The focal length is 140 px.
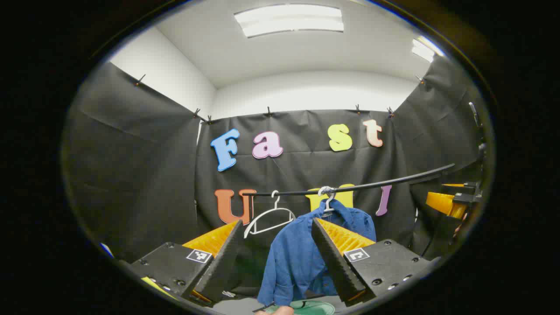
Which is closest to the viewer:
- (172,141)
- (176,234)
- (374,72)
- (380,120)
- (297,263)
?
(297,263)

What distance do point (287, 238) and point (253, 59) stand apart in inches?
90.37

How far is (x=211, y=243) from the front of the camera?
8.5cm

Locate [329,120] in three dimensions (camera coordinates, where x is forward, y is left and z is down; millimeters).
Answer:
(946, -375, -339)

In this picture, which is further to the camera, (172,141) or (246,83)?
(246,83)

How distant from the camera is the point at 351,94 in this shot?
1.442 metres

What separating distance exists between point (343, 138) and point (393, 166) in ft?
1.445

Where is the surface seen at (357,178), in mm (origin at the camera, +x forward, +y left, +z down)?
(791, -502, 132)

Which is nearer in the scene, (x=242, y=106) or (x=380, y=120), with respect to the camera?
(x=380, y=120)

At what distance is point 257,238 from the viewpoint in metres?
0.734

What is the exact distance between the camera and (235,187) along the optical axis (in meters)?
0.844

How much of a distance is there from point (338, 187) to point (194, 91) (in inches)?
84.39

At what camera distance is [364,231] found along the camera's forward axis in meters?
0.353

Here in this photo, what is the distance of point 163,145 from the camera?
0.617 m

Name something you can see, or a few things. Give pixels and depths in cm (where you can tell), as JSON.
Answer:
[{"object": "blue shirt", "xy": [302, 253], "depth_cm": 32.7}, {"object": "white hanger", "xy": [327, 202]}, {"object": "black rail", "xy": [372, 185], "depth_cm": 32.8}]

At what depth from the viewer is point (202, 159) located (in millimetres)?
889

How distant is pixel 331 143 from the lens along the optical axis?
2.888 ft

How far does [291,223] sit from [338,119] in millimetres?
893
